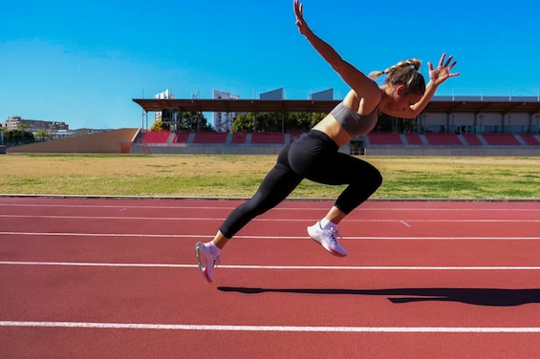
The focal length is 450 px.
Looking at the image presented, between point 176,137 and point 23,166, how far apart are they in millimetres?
36494

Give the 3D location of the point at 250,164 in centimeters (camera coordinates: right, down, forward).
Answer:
(-125, -98, 2932)

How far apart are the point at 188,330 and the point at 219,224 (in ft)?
14.1

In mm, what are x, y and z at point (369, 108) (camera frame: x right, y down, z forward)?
(717, -514, 3192)

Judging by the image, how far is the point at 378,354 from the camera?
99.7 inches

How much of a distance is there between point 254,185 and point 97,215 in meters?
6.73

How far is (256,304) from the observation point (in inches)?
134

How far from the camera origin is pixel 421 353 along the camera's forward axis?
2.54 meters

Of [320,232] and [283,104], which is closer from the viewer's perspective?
[320,232]

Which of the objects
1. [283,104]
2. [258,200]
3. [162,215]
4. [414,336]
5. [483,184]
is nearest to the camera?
[414,336]

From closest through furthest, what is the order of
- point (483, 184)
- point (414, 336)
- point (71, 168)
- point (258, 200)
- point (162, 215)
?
point (414, 336)
point (258, 200)
point (162, 215)
point (483, 184)
point (71, 168)

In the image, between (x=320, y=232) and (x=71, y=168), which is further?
(x=71, y=168)

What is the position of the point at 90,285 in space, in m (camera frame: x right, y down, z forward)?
(-1.55, 0.91, 3.87)

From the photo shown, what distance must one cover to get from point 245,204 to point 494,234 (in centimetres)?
435

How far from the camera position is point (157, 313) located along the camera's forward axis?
3184 millimetres

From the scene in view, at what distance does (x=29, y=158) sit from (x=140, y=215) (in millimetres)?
33355

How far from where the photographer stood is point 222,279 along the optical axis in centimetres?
409

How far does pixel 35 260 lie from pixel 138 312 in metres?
2.18

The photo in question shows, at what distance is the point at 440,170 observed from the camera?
23499mm

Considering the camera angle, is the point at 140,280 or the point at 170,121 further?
the point at 170,121

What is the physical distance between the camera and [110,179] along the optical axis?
53.0ft

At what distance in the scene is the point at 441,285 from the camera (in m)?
3.93

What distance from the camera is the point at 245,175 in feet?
62.5
